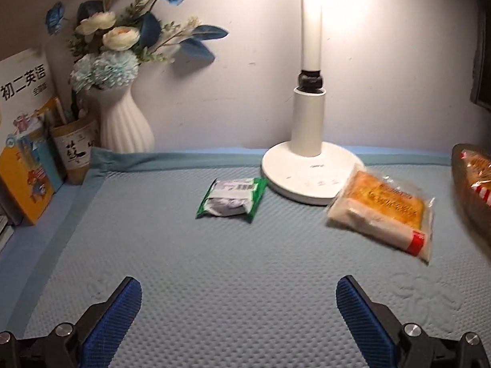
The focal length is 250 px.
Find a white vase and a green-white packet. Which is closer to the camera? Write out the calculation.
White vase: at (126, 132), depth ≈ 34.0 cm
Green-white packet: at (227, 197), depth ≈ 28.7 cm
Compare the depths: 28.7 < 34.0
Closer to the camera: green-white packet
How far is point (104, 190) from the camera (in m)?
0.346
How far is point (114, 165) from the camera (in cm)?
35.8
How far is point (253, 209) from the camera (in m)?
0.278
